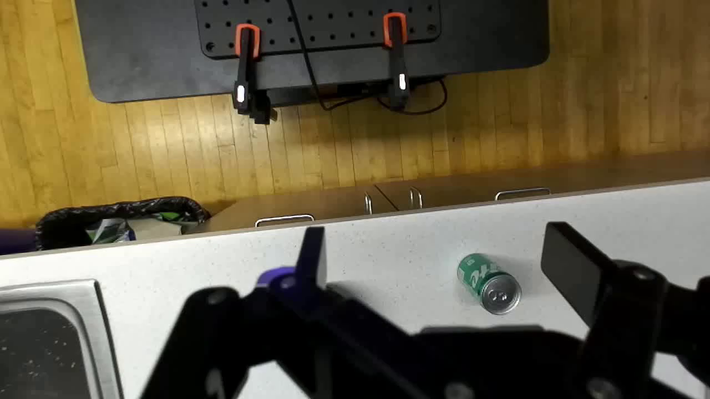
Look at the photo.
<question>Based on this photo, what's the distance between pixel (500,64) and the can at pixel (483,282)?</question>
<answer>29.5 cm</answer>
<question>Based on this photo, what's the distance between pixel (283,66) and pixel (24,303)?</question>
<answer>50.1 cm</answer>
<question>Based on this photo, what's the distance between pixel (76,363) and pixel (352,129)?</question>
<answer>104.6 cm</answer>
<question>Based on this photo, what's the distance between pixel (332,119) and pixel (601,130)?</question>
<answer>96.7 cm</answer>
<question>is the can at pixel (483,282) closer than 30 cm to the camera</question>
<answer>no</answer>
<question>How much greater is the camera distance to pixel (601,130) than to pixel (283,66)?</question>
<answer>94.2 cm</answer>
<question>Depth estimate for pixel (500,64), please.</question>
<answer>55.1 cm</answer>
